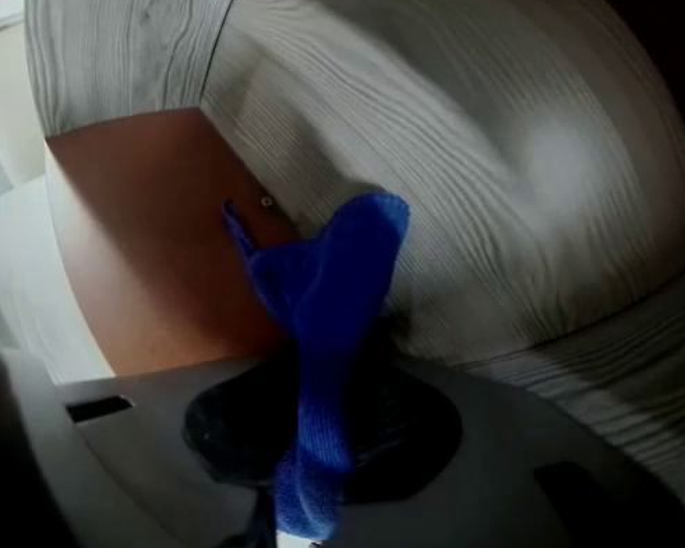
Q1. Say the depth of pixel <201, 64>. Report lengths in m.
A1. 0.098 m

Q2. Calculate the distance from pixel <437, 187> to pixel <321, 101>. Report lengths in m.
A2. 0.076 m

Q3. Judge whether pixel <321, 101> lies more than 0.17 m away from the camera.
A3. no

